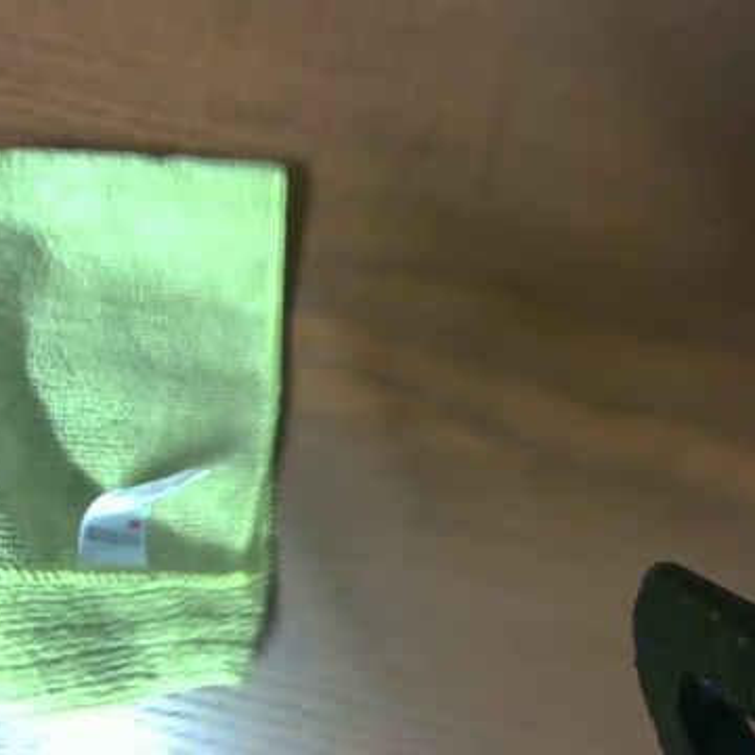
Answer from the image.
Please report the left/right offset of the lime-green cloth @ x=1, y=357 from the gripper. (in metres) left 0.09 m
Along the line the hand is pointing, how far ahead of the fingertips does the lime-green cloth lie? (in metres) 0.11 m
